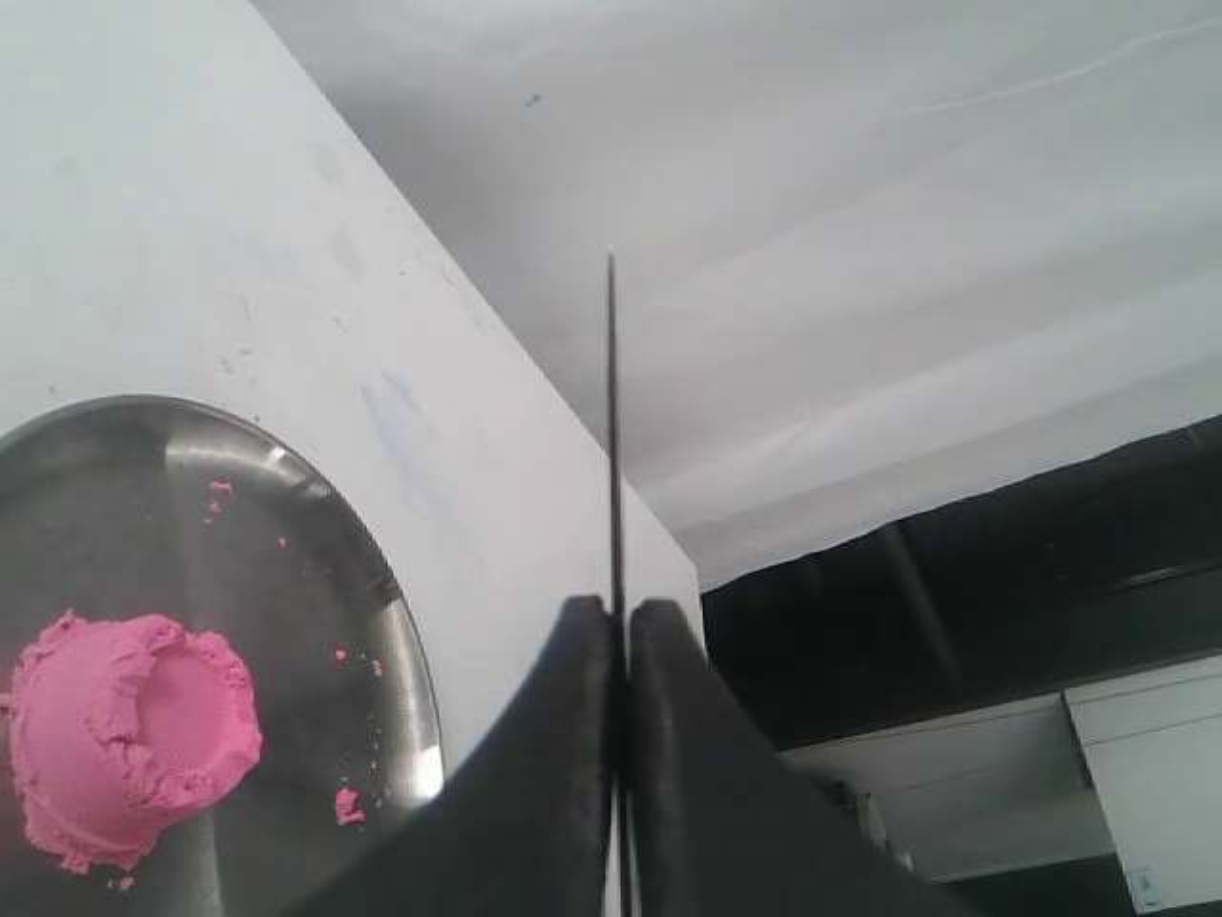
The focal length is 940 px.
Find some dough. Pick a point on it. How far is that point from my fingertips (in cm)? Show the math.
Where the fingertips would meet: at (622, 666), depth ≈ 12.0 cm
Dough: at (134, 736), depth ≈ 27.4 cm
Ahead = object depth - fingertip depth = 27.4 - 12.0 = 15.4 cm
Right of the fingertips ≈ -13.9 cm
Down from the fingertips ≈ 6.1 cm
Straight-line distance = sqrt(ahead^2 + right^2 + down^2) = sqrt(15.4^2 + (-13.9)^2 + 6.1^2) = 21.6 cm
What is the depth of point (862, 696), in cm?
226.0
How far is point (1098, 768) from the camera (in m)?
1.95
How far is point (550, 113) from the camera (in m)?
0.72
